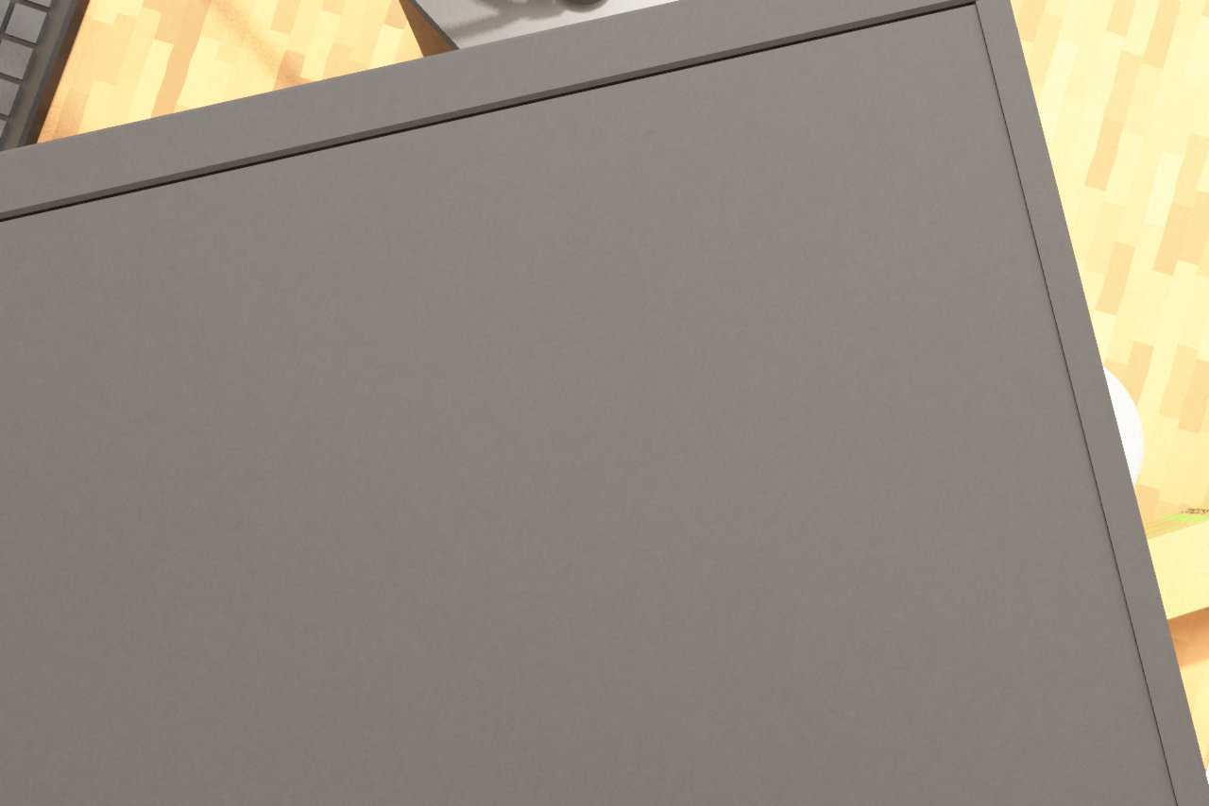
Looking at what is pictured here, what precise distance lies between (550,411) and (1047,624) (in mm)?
110

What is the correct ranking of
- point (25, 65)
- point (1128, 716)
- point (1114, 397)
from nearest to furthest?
1. point (1128, 716)
2. point (1114, 397)
3. point (25, 65)

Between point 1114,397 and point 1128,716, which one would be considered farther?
point 1114,397

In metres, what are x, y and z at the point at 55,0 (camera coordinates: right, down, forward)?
(-0.270, -0.198, 0.586)

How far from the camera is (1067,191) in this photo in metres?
0.593

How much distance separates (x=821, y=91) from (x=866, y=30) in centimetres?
1.6

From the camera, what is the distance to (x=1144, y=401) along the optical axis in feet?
1.925

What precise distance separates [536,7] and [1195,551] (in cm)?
37.8

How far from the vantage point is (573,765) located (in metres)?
0.240

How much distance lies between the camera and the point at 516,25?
1.638 ft

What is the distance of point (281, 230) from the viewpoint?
247 millimetres

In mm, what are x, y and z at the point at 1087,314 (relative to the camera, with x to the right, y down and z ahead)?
(99, -18, 245)

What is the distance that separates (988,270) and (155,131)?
0.175 meters

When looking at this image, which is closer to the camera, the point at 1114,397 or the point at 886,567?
the point at 886,567

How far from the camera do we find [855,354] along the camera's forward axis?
245 millimetres

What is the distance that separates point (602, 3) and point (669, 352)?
300mm

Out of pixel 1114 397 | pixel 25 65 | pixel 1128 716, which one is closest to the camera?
pixel 1128 716

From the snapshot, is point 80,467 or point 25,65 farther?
point 25,65

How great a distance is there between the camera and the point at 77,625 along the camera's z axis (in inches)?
9.53

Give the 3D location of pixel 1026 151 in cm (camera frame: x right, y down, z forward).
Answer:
(8.7, -5.2, 24.7)

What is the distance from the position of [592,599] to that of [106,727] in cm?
10.2

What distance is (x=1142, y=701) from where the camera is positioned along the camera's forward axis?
0.241 m

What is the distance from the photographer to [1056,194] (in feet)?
0.808
